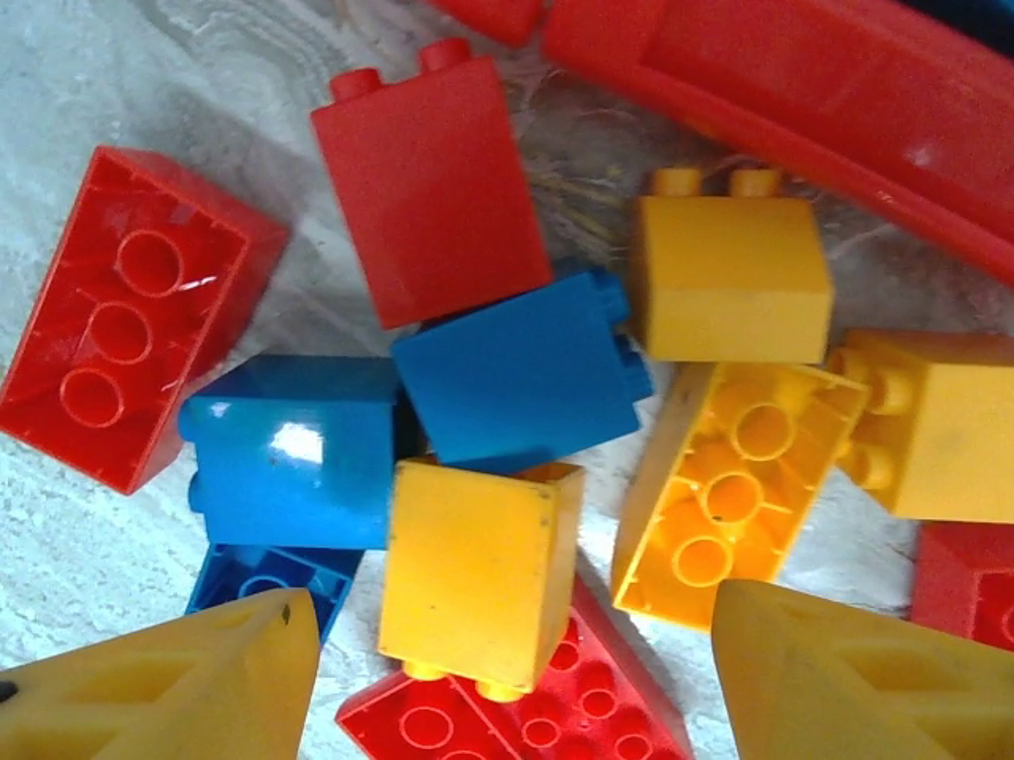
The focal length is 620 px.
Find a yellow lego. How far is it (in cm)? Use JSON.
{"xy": [484, 545], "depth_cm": 11.4}
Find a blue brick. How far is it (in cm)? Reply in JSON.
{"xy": [526, 380], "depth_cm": 11.3}
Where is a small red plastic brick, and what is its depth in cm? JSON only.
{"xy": [962, 592], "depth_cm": 13.7}
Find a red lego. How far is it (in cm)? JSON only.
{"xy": [163, 262], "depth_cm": 12.1}
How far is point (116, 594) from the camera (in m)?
0.165
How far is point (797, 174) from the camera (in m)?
0.107
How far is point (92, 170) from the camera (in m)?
0.111
